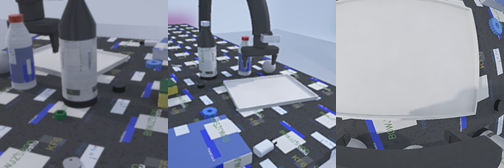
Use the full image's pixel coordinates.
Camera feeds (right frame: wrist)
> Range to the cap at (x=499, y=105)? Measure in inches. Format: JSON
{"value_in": 7.9}
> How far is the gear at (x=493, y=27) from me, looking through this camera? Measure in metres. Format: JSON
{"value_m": 0.189}
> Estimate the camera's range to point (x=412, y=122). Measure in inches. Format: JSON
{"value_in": 6.7}
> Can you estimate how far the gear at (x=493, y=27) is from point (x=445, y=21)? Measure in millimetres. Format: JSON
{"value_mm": 126}
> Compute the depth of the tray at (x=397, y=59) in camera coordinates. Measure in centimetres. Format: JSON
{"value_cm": 15.4}
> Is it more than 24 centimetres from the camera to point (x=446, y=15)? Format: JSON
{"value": false}
